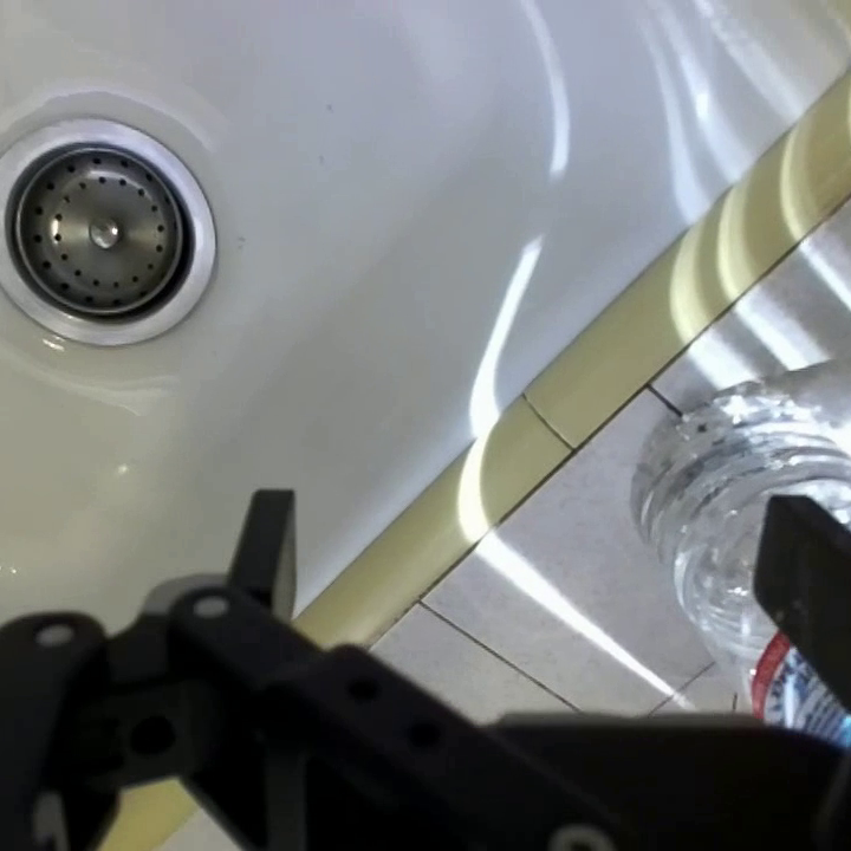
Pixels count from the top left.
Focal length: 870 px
What gripper opening do I need for the drain @ [99, 240]? No need to be exact.
Answer:
4 in.
whats closer to the camera the drain @ [99, 240] or the bottle @ [746, 450]
Answer:
The bottle.
Roughly how far is the drain @ [99, 240] from the bottle @ [746, 450] in the actual scene? No need to be exact.
Answer:
13 in.
